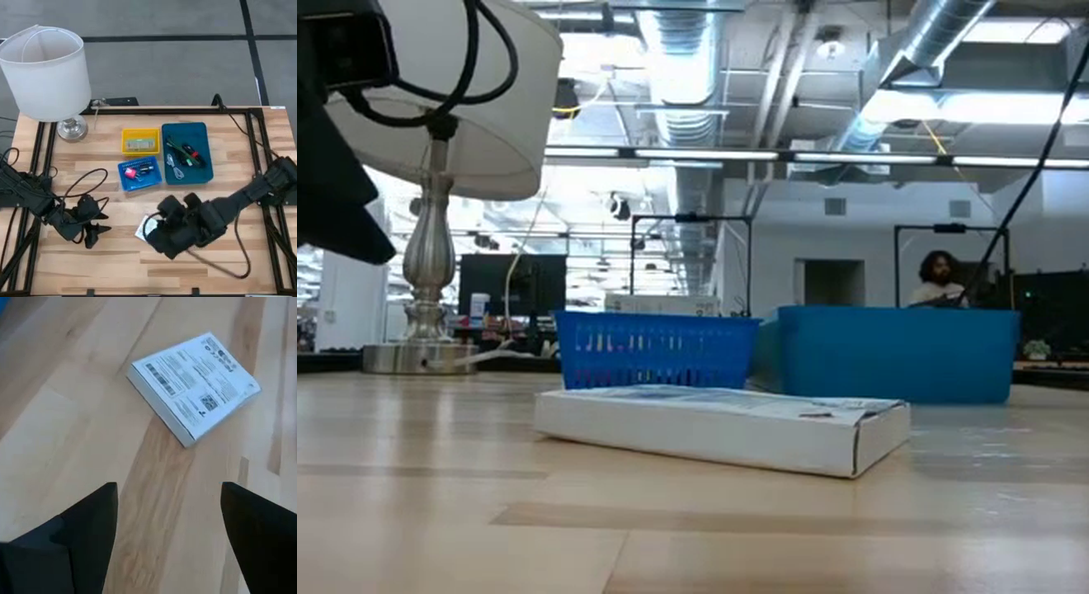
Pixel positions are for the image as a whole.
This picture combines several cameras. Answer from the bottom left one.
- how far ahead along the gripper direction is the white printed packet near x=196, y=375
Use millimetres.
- 156 mm
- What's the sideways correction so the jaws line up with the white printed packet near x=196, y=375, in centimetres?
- right: 3 cm
